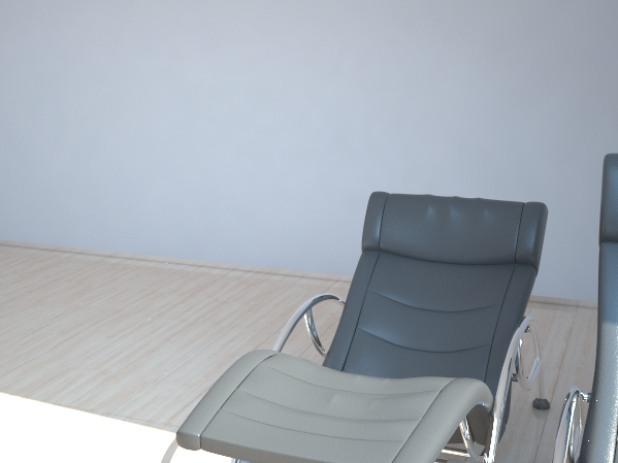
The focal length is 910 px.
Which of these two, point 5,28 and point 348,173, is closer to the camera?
point 348,173

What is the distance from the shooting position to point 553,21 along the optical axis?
520cm

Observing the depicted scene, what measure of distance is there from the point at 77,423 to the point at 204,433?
1.81 m

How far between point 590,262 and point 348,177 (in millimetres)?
1544

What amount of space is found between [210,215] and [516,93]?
219cm

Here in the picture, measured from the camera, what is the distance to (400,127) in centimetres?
565

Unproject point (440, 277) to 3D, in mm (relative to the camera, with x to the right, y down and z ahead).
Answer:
(527, 186, 3724)

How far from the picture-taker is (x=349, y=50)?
18.5 feet

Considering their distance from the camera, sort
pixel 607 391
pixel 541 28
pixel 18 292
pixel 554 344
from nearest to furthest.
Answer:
pixel 607 391 < pixel 554 344 < pixel 541 28 < pixel 18 292

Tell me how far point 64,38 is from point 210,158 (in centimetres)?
138

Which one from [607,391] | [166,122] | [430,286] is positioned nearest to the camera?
[607,391]

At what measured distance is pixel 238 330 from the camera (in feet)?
16.6

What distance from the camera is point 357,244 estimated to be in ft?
19.4

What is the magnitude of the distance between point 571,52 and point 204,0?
2.32 m

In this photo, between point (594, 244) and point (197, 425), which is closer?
point (197, 425)

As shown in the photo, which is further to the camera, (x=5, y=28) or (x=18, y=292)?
(x=5, y=28)

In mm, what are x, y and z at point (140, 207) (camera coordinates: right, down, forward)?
(-1190, -168, 6428)

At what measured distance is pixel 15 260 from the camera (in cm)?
650

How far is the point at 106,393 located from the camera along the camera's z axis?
4.22 meters

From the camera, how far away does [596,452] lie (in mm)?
2714

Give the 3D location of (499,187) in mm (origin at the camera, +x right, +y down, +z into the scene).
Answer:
(1138, -267, 5514)

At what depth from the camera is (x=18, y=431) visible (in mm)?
3834

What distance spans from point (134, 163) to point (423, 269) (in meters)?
3.16
